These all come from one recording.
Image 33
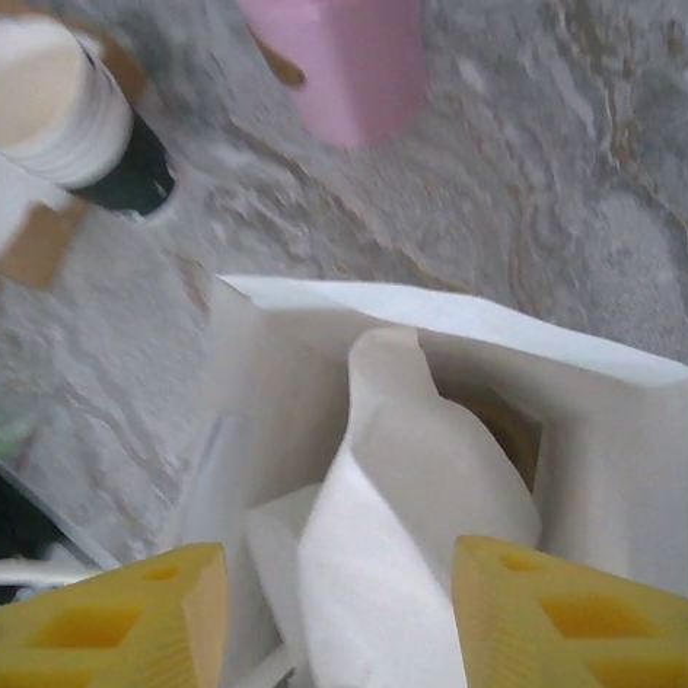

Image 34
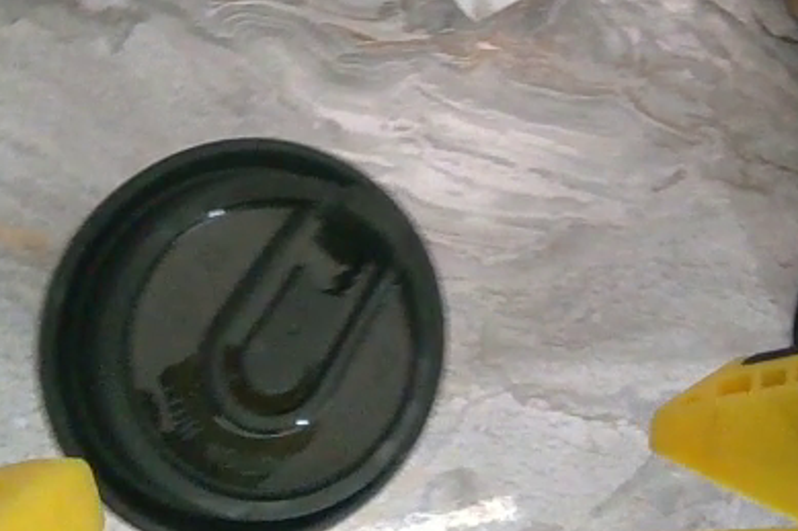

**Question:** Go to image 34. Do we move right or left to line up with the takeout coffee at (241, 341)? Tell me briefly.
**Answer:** Left for the takeout coffee at (241, 341).

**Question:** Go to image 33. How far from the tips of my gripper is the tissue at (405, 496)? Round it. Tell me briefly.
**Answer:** The gap is 0.08 m.

